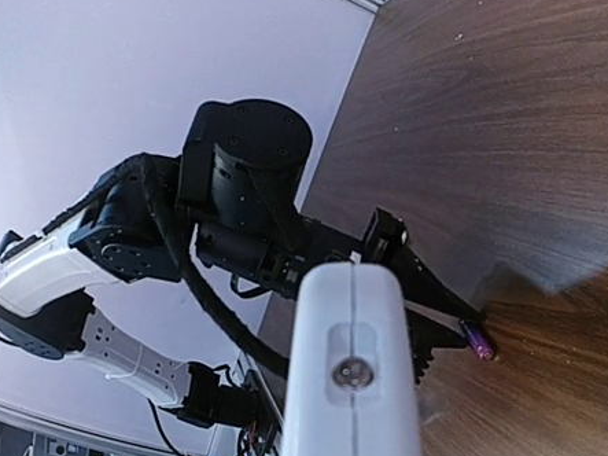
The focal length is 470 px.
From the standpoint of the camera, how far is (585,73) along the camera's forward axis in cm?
28.9

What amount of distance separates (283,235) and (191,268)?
61 millimetres

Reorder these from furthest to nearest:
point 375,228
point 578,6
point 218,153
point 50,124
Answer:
point 50,124 → point 578,6 → point 375,228 → point 218,153

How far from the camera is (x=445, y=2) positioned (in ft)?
1.843

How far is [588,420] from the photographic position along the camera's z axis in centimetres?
20.4

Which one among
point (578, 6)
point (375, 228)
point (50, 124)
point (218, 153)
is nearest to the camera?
point (218, 153)

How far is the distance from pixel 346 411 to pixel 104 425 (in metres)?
0.959

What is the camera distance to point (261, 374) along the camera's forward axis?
28.69 inches

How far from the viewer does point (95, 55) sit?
76.6 cm

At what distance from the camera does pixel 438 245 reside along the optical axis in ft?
1.317

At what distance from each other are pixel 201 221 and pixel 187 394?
1.343ft

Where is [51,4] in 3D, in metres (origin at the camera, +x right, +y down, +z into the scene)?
(-0.481, -0.427, 0.729)

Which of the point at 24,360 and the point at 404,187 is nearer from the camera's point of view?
the point at 404,187

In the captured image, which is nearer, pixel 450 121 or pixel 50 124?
pixel 450 121

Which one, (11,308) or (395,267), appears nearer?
(395,267)

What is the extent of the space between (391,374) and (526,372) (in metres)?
0.243

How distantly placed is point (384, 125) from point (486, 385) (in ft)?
1.313

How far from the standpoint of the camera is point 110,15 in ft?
2.507

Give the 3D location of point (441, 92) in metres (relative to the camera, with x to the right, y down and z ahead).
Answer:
(0.150, -0.152, 0.489)

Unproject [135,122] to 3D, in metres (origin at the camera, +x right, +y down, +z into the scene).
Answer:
(-0.307, -0.193, 0.799)

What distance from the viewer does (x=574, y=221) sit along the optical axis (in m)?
0.264

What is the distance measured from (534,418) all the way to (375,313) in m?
0.234

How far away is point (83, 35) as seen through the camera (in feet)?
2.476
